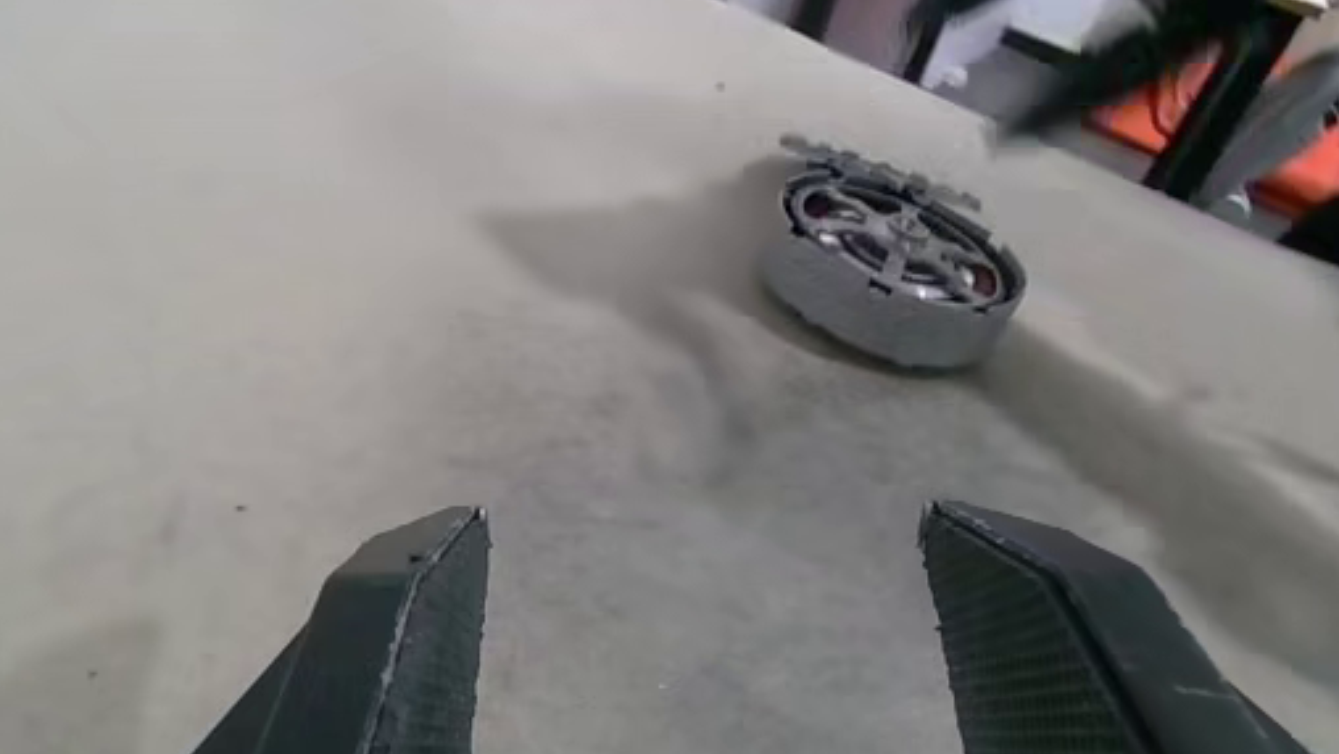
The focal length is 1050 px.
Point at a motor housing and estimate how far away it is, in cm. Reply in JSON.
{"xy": [892, 267], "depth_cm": 32.0}
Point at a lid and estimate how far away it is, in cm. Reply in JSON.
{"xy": [865, 164], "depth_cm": 37.7}
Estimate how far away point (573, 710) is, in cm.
19.6
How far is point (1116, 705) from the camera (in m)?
0.067
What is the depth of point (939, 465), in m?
0.293
